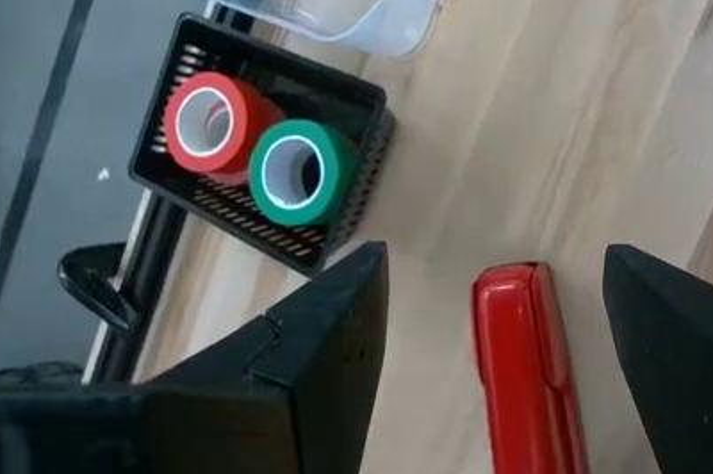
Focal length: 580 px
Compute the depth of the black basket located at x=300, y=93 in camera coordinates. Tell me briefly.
Approximately 0.38 m.
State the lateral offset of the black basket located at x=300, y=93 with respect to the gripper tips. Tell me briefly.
0.11 m to the left, more or less.
